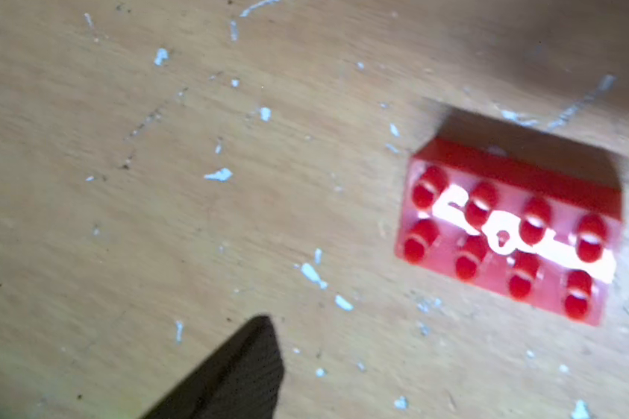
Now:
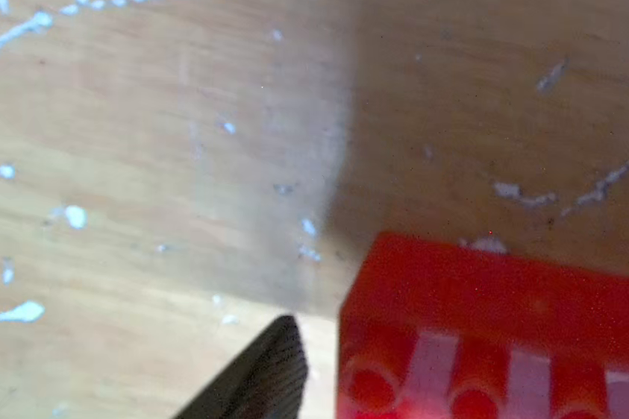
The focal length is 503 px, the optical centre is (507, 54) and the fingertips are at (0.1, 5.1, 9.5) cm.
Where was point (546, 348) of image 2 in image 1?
[523, 189]
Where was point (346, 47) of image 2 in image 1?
[428, 23]
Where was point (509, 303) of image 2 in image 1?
[505, 172]
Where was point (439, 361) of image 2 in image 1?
[458, 190]
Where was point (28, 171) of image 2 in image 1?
[247, 84]
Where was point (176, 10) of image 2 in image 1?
out of view
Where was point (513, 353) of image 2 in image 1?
[504, 189]
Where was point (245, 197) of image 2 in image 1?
[361, 108]
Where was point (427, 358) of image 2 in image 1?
[455, 188]
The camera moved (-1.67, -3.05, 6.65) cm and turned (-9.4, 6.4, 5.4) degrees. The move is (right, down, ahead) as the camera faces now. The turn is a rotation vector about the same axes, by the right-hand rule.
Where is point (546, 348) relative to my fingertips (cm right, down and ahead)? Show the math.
Match in image 1: (523, 189)
Lens distortion: small
With the camera's turn undone = (523, 189) rotated by (9.4, -6.4, -5.4) degrees = (476, 104)
Shift in y = 104 - 348 = -244 px
Pixels from centre = 104 - 54 = 50 px
Depth = (focal length * move down - pixels from centre * move ahead) / shift = (503 * (-3.05) - 50 * 6.65) / (-244) = (-1534.15 - 332.5) / (-244) = -1866.65 / (-244) = 7.7 cm
Right of the camera: about 0.6 cm
Down from the camera: about 4.2 cm
Offset = (right, down, depth) - fingertips = (0.6, 4.2, 7.7) - (0.1, 5.1, 9.5) = (0.5, -0.9, -1.8) cm
Would the fingertips close on that exact spot? maybe
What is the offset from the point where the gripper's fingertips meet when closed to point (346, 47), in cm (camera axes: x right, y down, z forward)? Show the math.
Match in image 1: (428, 23)
Lens distortion: small
With the camera's turn undone = (428, 23) rotated by (9.4, -6.4, -5.4) degrees = (360, -52)
Shift in y = -52 - 47 = -99 px
Pixels from centre = -52 - 54 = -106 px
Depth = (focal length * move down - pixels from centre * move ahead) / shift = (503 * (-3.05) - (-106) * 6.65) / (-99) = (-1534.15 - (-704.9)) / (-99) = -829.25 / (-99) = 8.4 cm
Right of the camera = (x - centre x) * depth / focal length = (346 - 507) * 8.4 / 503 = -2.7 cm
Down from the camera = (y - centre y) * depth / focal length = (47 - 54) * 8.4 / 503 = -0.1 cm
Offset = (right, down, depth) - fingertips = (-2.7, -0.1, 8.4) - (0.1, 5.1, 9.5) = (-2.8, -5.2, -1.1) cm
Would the fingertips close on that exact spot? no
